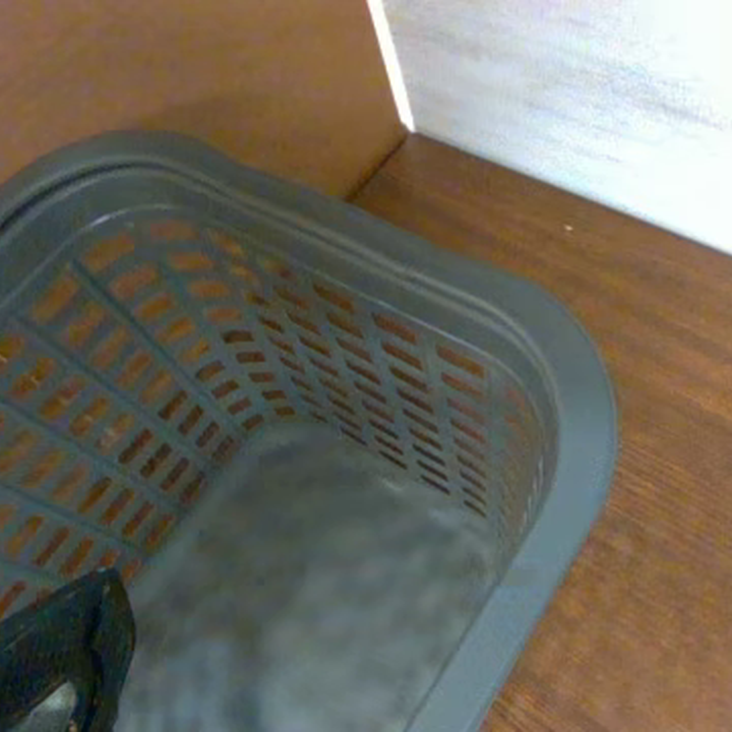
The grey basket at pixel x=186, y=379, left or right of the fingertips, and how much?

Left by 7.2 inches.

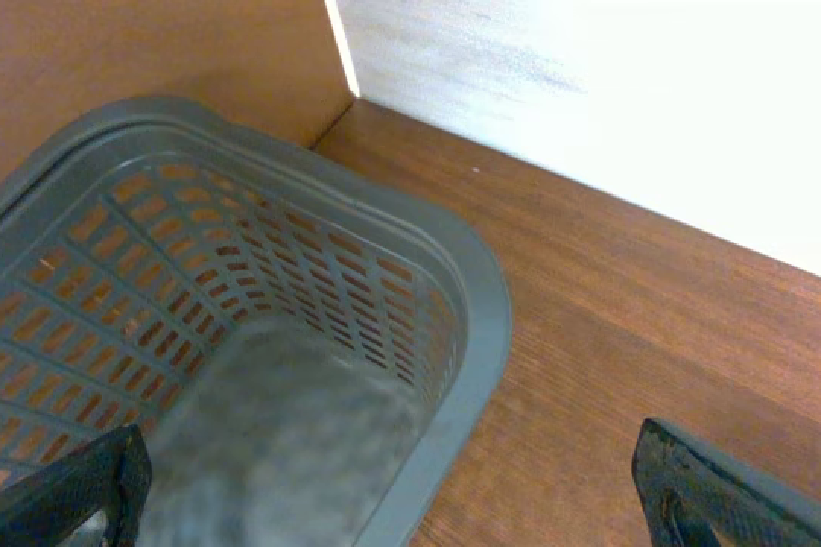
The grey basket at pixel x=172, y=230, left or right of the fingertips, and how much?

Left by 7.1 inches.

